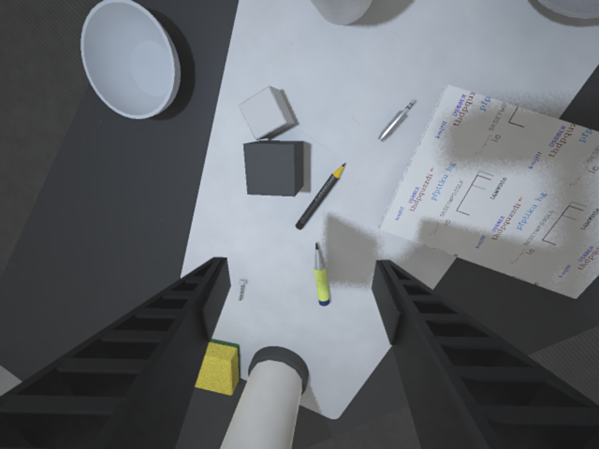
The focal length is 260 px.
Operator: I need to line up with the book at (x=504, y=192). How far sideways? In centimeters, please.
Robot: Right: 18.9 centimeters
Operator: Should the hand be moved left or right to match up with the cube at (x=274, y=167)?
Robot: Left
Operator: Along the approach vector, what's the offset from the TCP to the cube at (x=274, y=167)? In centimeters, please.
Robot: About 13.4 centimeters
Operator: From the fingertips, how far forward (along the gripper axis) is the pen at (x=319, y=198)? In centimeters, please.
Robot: About 16.0 centimeters
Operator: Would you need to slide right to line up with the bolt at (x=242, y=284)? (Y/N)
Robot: N
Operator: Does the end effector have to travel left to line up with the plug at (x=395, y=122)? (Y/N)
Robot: N
